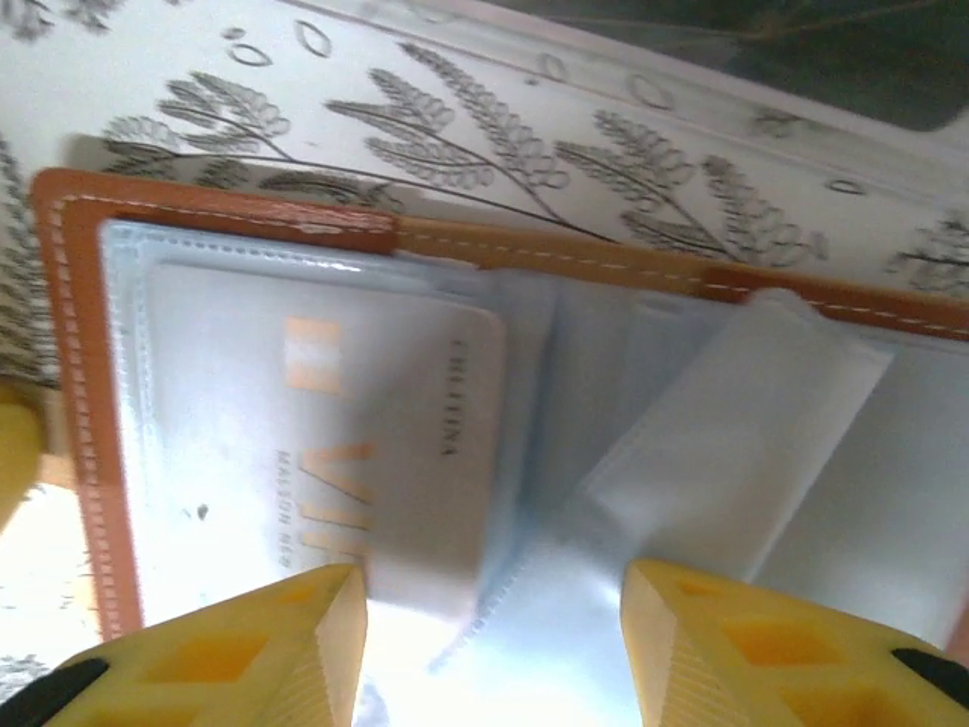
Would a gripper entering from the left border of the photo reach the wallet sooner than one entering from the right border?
yes
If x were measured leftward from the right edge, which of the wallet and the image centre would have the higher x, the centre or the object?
the object
